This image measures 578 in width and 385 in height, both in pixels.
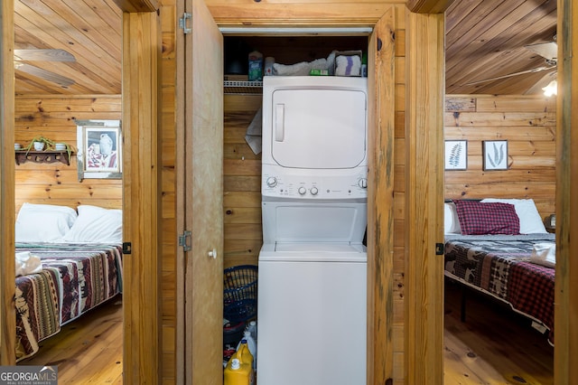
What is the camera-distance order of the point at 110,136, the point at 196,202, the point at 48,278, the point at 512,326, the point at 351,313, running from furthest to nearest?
1. the point at 110,136
2. the point at 512,326
3. the point at 48,278
4. the point at 351,313
5. the point at 196,202

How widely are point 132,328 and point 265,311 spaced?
672mm

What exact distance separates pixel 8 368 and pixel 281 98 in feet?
5.50

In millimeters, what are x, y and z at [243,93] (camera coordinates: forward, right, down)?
(2318, -318, -689)

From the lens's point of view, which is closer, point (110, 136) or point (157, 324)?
point (157, 324)

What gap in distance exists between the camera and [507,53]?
2814 mm

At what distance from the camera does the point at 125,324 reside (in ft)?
4.59

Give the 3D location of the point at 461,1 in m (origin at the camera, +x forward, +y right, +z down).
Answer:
(1.98, 1.03, -1.14)

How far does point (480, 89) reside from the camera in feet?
12.2

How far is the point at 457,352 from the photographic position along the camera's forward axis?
2395 mm

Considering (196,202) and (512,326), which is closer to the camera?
(196,202)

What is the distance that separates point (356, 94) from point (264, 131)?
594 millimetres

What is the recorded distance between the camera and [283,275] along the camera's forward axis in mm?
1812

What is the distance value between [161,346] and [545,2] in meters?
2.85

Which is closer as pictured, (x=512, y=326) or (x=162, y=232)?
(x=162, y=232)

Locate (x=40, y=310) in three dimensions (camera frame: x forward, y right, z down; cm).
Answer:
(216, -162, 77)

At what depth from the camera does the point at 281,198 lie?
80.0 inches

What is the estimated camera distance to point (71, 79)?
3.08 metres

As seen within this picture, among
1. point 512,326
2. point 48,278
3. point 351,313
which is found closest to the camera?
point 351,313

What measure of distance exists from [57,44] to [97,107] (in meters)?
1.22

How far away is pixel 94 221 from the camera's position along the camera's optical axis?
11.5 feet

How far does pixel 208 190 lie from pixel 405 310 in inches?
41.4

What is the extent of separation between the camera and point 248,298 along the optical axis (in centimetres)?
218
